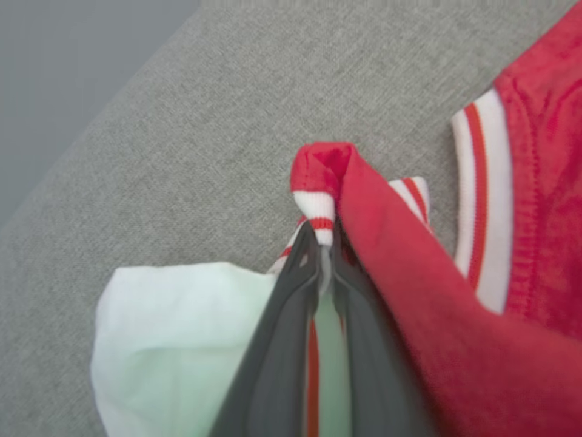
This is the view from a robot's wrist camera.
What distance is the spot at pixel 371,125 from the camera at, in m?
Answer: 0.10 m.
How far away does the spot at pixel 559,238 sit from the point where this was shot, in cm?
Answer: 8 cm.
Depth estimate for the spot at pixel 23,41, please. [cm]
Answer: 29 cm.
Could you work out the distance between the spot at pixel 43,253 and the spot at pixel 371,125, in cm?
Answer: 15 cm.
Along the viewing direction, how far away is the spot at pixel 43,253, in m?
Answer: 0.14 m.
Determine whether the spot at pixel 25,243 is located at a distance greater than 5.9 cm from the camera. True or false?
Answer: True.
